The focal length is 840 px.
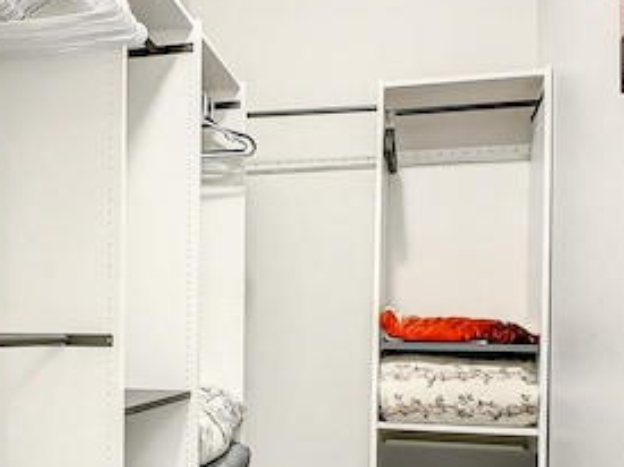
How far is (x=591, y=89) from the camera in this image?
235 cm

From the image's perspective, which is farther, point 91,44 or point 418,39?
point 418,39

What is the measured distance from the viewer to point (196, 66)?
99.1 inches

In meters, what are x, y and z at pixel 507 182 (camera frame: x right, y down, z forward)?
(0.76, -0.19, 3.58)

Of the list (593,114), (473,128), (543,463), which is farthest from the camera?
(473,128)

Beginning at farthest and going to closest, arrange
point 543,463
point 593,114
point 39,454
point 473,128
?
1. point 473,128
2. point 543,463
3. point 593,114
4. point 39,454

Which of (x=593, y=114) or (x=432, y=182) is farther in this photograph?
(x=432, y=182)

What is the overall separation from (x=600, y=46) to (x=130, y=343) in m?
1.48

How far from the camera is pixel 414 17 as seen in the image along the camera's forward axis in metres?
3.73

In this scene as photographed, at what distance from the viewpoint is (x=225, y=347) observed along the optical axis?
3116 mm

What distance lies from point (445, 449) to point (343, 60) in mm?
1701

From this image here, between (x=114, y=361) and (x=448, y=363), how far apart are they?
1522 mm

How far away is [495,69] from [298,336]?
4.36ft

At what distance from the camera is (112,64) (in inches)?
75.6

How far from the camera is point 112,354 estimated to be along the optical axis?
6.02 ft

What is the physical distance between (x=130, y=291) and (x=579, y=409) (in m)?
1.31

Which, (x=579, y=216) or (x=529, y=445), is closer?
(x=579, y=216)

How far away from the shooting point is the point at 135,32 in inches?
73.7

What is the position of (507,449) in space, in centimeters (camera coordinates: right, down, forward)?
(66, 75, 295)

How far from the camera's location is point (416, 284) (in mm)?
3609

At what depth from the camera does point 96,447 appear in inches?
71.8

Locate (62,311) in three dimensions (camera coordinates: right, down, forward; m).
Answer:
(-0.57, 0.18, 1.88)

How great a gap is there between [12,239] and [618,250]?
1.36 meters
